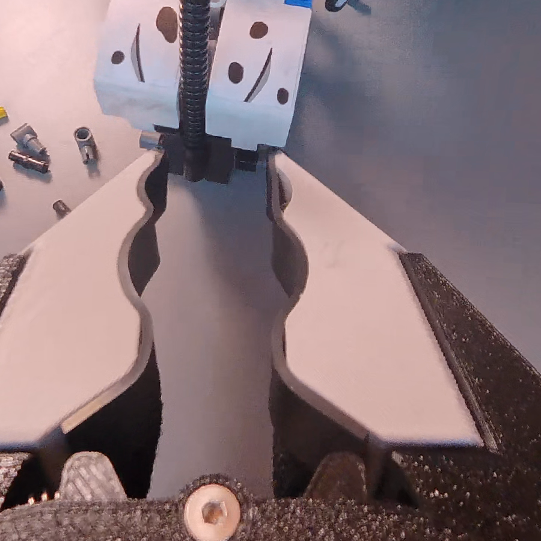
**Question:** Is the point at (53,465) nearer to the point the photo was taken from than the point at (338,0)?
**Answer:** Yes.

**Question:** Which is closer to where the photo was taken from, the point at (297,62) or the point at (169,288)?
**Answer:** The point at (297,62).

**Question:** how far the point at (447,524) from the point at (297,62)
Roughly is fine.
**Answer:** 11 centimetres.

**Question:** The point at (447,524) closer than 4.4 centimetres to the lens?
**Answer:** No.

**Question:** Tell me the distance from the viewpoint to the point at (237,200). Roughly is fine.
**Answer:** 20 centimetres.

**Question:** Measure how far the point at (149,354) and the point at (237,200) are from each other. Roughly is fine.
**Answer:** 13 centimetres.

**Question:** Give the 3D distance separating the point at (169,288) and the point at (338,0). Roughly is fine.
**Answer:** 13 centimetres.

